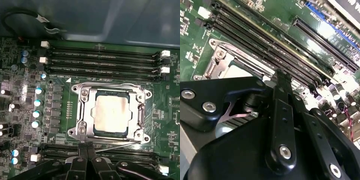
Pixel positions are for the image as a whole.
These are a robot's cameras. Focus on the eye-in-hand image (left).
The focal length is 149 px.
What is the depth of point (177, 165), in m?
0.182
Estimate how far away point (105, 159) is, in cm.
11.9
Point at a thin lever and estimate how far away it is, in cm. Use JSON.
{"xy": [114, 147], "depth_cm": 18.2}
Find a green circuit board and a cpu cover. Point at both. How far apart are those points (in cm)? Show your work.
Green circuit board: pixel (171, 150), depth ~ 18.3 cm
Cpu cover: pixel (82, 112), depth ~ 18.3 cm
Gap across the image ~ 12.0 cm
Depth gap = 18.3 - 18.3 = 0.0 cm
Distance = sqrt(gap across the image**2 + depth gap**2) = sqrt(12.0**2 + 0.0**2) = 12.0 cm
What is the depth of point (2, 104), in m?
0.188
